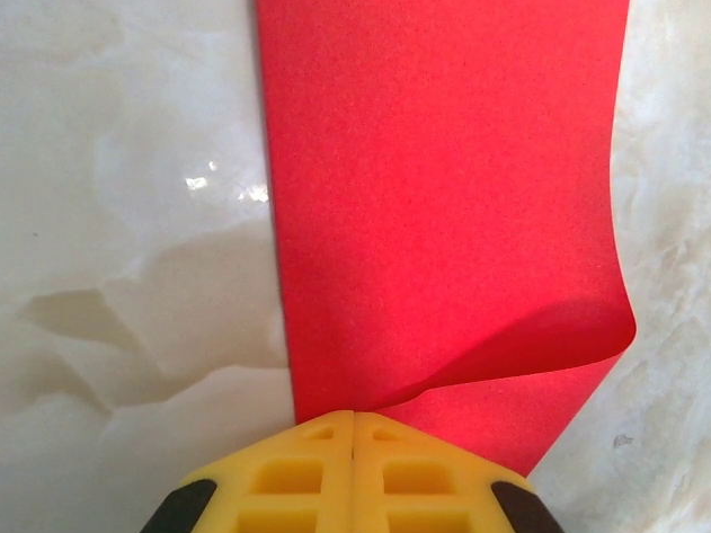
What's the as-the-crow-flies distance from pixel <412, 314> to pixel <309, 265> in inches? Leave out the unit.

1.1

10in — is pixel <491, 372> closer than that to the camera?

Yes.

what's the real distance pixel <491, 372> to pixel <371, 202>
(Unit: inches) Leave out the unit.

2.3

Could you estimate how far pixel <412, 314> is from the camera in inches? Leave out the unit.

3.7

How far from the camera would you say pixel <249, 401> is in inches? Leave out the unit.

3.2

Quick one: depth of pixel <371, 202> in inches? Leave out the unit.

3.3

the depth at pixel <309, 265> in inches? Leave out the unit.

3.1

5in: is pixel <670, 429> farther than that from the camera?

Yes.

